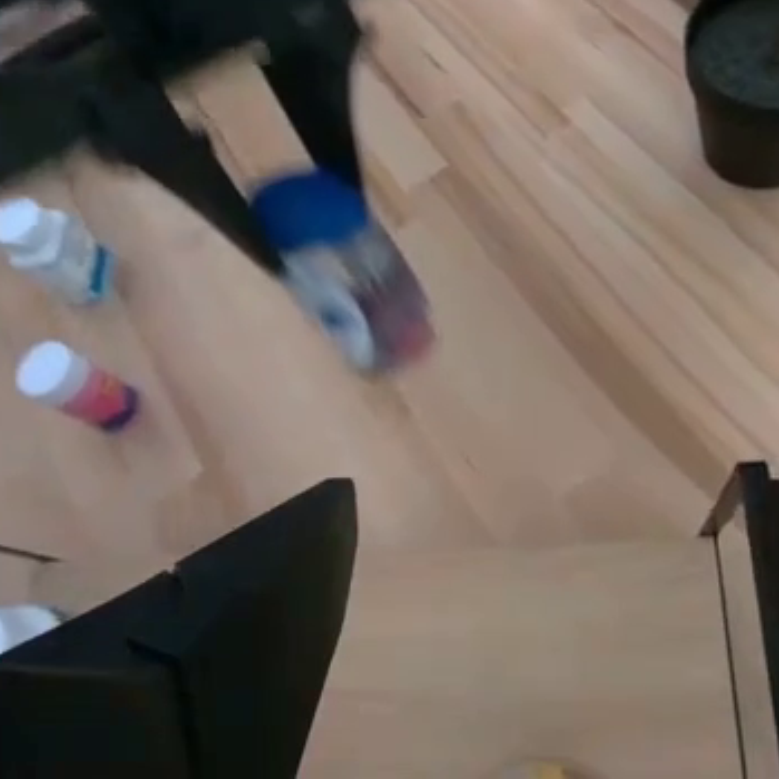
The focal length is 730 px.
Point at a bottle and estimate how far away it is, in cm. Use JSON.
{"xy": [52, 251], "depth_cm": 52.3}
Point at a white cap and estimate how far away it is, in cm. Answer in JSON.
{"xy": [52, 369], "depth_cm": 45.9}
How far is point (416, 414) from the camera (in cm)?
49.1
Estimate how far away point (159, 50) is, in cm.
23.9
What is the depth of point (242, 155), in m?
0.61
